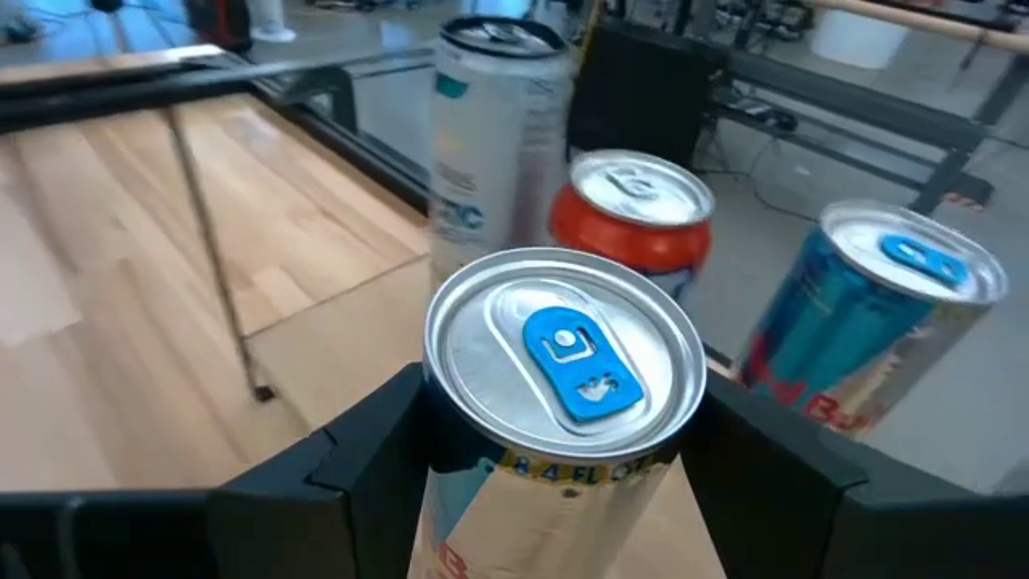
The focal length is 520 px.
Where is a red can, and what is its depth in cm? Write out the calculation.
Pixel: (634, 206)
Endpoints: (571, 182), (708, 248)
Apparent size = sqrt((708 - 571)^2 + (248 - 182)^2) = 152 px
Actual size ≈ 5.8 cm
Distance = focal length * actual size / apparent size = 520 * 5.8 / 152 = 19.8 cm
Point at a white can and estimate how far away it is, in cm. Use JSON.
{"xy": [502, 95], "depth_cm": 20.5}
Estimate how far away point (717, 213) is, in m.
2.31
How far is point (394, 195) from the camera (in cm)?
49.1
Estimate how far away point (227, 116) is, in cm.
57.7
